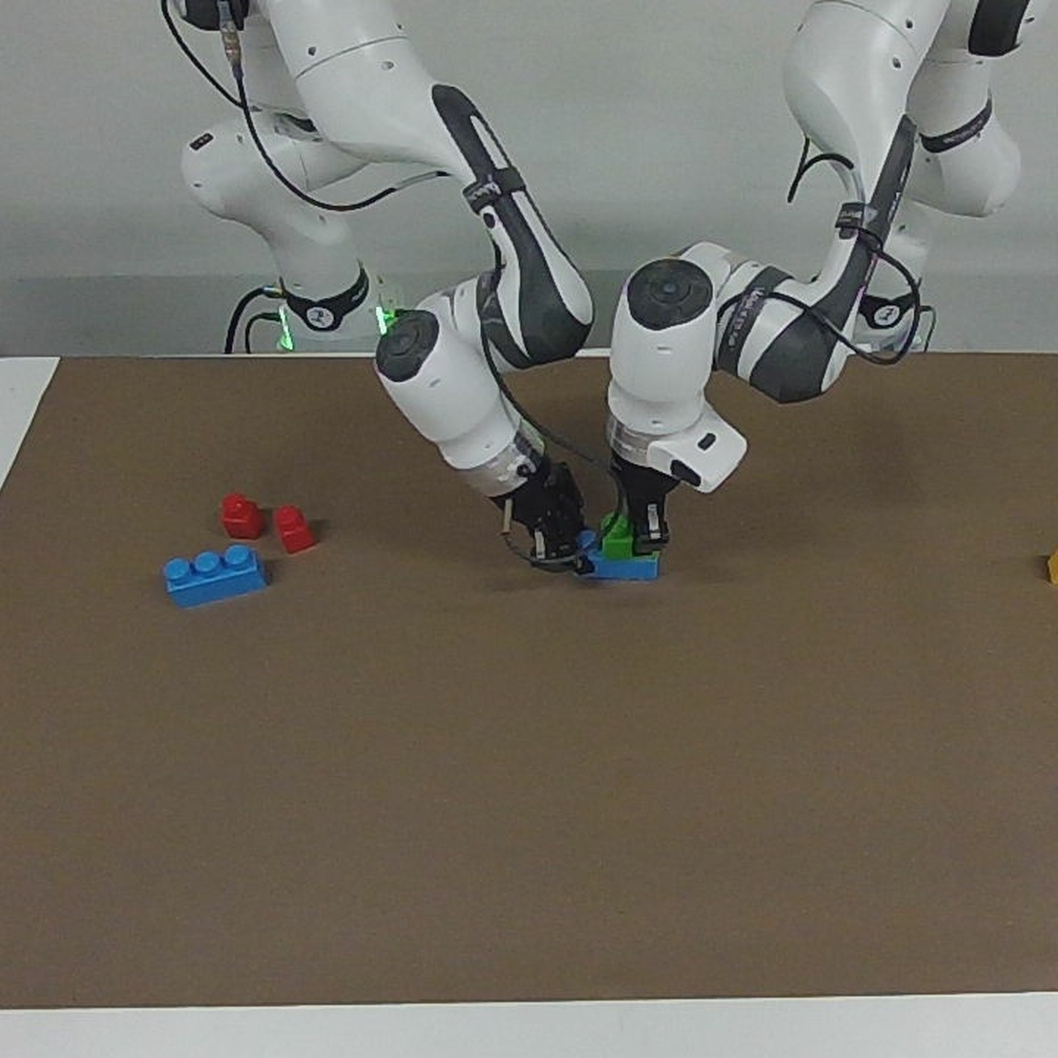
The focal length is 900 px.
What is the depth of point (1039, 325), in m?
2.09
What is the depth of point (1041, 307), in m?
2.04
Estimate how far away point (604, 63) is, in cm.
155.4
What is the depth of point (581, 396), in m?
1.20
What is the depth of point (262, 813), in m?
0.87
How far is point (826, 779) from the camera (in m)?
0.90
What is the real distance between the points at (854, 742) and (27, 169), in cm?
174.8
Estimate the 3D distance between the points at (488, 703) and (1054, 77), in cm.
151.2
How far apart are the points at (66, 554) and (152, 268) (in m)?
1.04
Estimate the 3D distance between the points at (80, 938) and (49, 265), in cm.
152.3
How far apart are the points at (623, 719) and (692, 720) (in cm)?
7.2
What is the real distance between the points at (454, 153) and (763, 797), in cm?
66.4
